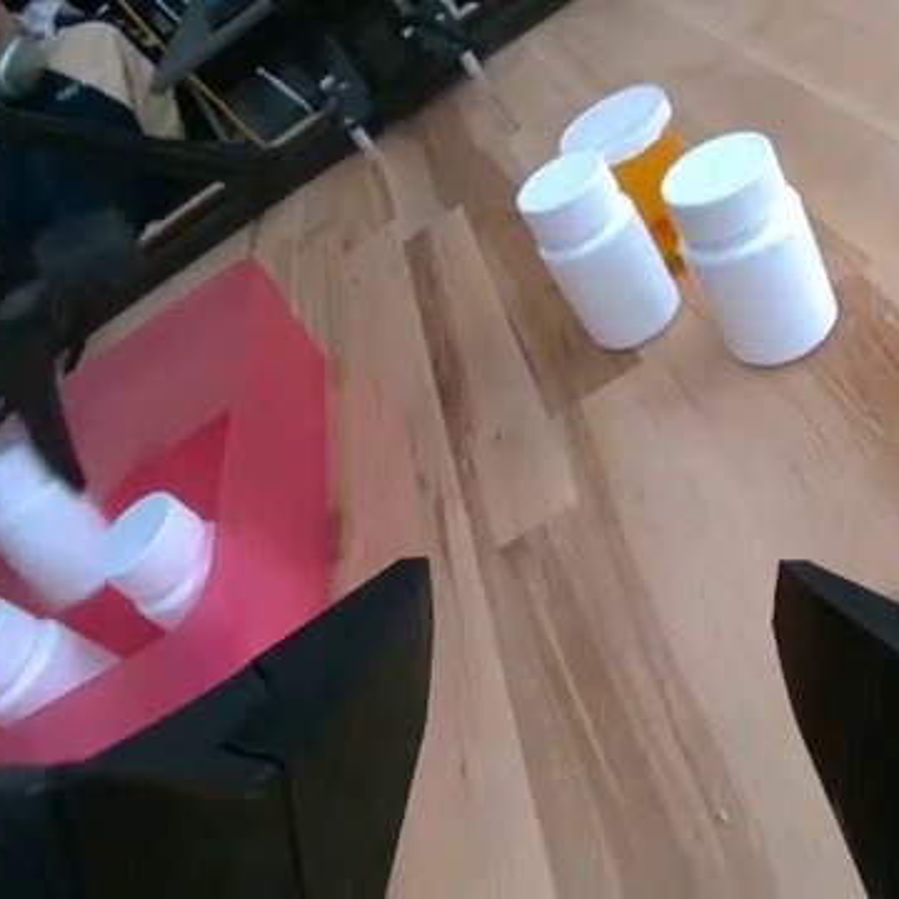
<question>Measuring x from the photo's centre, increasing to the right, is the white bottle at (593, 240)'s horizontal error positive or negative?
A: positive
B: negative</question>
<answer>A</answer>
<question>If you read the photo like a line of English text, does the white cap at (615, 128) come before or after the middle?
A: after
B: before</question>
<answer>A</answer>
